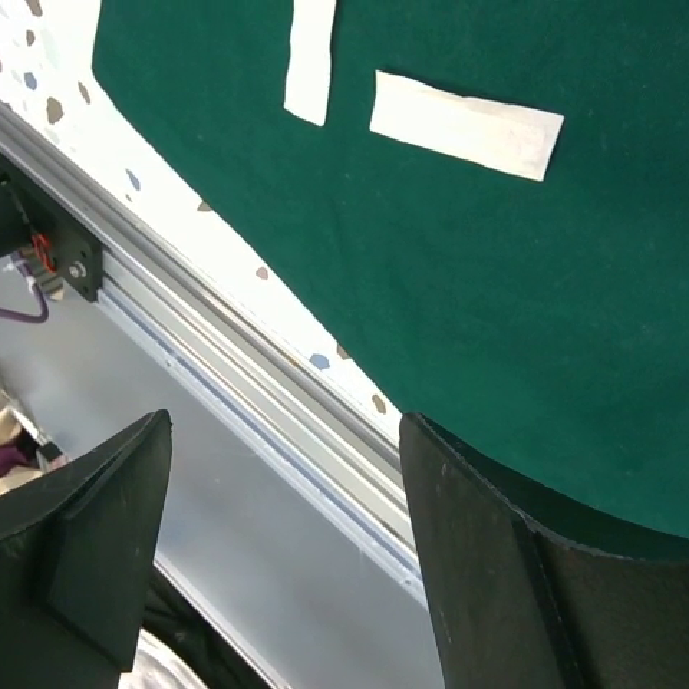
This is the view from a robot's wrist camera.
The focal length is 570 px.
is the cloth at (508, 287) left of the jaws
No.
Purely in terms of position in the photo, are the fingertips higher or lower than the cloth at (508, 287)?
Lower.
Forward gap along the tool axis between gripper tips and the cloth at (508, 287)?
8.3 cm.
